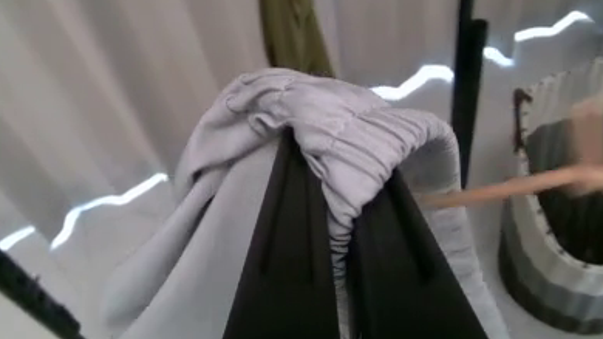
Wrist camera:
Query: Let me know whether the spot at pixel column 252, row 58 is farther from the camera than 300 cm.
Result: Nope
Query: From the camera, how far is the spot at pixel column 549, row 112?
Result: 110.5 cm
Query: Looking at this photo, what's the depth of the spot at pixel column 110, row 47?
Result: 123.4 cm
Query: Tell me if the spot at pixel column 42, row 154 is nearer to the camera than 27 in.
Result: Nope
